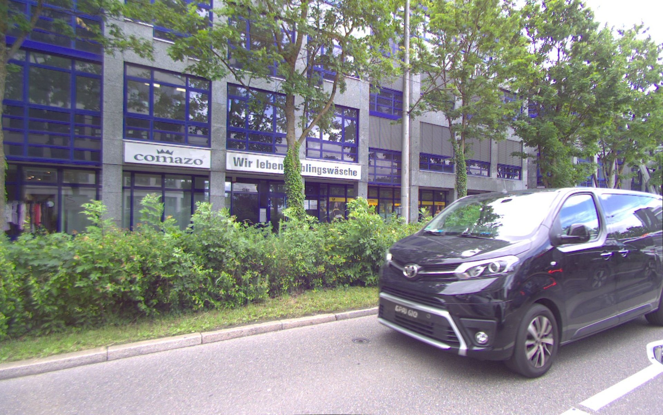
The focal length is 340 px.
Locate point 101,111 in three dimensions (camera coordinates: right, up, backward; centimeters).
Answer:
(-836, 341, -1221)

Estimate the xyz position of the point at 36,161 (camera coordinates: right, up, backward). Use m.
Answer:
(-11.64, 1.84, -13.32)

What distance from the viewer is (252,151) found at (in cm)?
1505

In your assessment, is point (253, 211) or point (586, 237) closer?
point (586, 237)

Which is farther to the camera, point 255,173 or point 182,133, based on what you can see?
point 255,173

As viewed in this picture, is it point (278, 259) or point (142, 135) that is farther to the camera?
point (142, 135)

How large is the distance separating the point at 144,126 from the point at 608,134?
27612 mm

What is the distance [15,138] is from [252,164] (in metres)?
7.98

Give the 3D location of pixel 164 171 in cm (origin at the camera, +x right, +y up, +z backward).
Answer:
(-795, 172, -1590)

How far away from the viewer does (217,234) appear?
511 centimetres

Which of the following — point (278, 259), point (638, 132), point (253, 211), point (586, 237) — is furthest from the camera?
point (638, 132)

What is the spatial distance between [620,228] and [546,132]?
1603 cm

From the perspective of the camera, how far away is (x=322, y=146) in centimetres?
1720

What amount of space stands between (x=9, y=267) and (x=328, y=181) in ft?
55.3

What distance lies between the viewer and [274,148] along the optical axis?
15783 mm

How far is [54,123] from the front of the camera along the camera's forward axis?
1205cm

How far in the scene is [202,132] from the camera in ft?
46.3

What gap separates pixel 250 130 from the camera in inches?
596

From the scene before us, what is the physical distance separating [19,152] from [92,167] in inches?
109

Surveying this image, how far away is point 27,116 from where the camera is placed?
38.3ft

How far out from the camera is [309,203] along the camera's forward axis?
1960 centimetres

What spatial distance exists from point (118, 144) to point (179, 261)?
1031 centimetres

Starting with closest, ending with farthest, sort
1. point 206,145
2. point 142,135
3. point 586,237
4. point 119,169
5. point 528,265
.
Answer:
point 528,265 < point 586,237 < point 142,135 < point 206,145 < point 119,169
